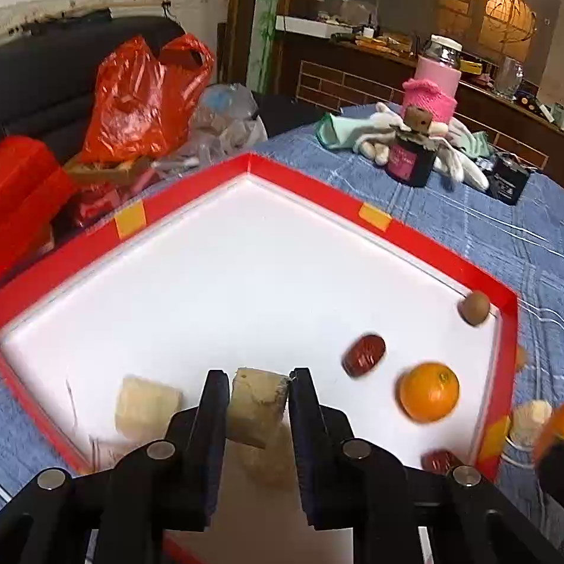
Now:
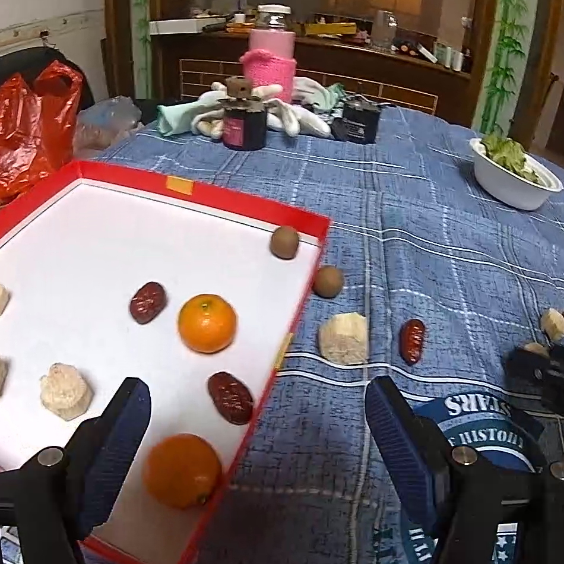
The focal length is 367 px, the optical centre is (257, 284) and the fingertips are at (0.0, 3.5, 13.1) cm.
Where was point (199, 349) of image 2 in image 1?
[416, 417]
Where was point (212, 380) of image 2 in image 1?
[430, 455]
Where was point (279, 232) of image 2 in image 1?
[475, 297]
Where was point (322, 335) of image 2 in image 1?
[516, 418]
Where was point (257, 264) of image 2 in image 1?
[451, 326]
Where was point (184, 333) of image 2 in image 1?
[406, 399]
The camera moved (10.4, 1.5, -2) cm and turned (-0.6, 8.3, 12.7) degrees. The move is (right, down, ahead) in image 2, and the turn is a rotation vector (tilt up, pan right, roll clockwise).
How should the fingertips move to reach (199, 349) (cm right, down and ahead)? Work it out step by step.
Match in image 1: (416, 417)
Lens distortion: too large to triangulate
Depth ≈ 19.7 cm
Right of the camera = (x − centre x) × depth ÷ focal length = (199 − 257) × 19.7 ÷ 367 = -3.1 cm
Down from the camera = (y − centre y) × depth ÷ focal length = (349 − 284) × 19.7 ÷ 367 = 3.5 cm
Offset = (right, down, depth) − fingertips = (-3.1, 3.5, 19.7) − (0.0, 3.5, 13.1) = (-3.1, 0.0, 6.6) cm
Between the fingers? no
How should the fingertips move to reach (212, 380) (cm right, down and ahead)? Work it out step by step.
Match in image 1: (430, 455)
Lens distortion: too large to triangulate
Depth ≈ 18.2 cm
Right of the camera ≈ -2.3 cm
Down from the camera ≈ 4.9 cm
Offset = (right, down, depth) − fingertips = (-2.3, 4.9, 18.2) − (0.0, 3.5, 13.1) = (-2.3, 1.4, 5.1) cm
Between the fingers? no
